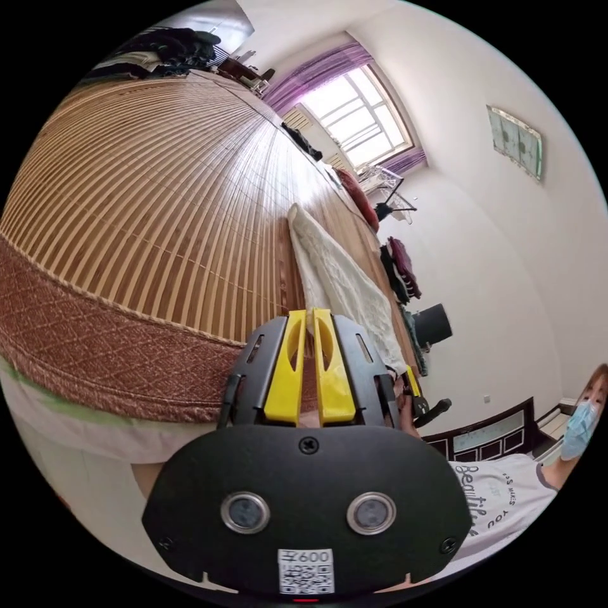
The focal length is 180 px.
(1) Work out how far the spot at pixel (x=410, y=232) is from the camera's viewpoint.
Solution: 442.8 centimeters
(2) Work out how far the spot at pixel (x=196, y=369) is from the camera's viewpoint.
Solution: 15.3 centimeters
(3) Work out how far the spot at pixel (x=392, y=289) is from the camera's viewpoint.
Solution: 142.2 centimeters
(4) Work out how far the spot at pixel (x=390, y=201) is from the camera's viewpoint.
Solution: 402.4 centimeters
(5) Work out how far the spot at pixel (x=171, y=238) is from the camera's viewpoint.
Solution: 16.9 centimeters
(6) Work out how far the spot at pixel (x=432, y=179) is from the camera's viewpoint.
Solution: 400.8 centimeters
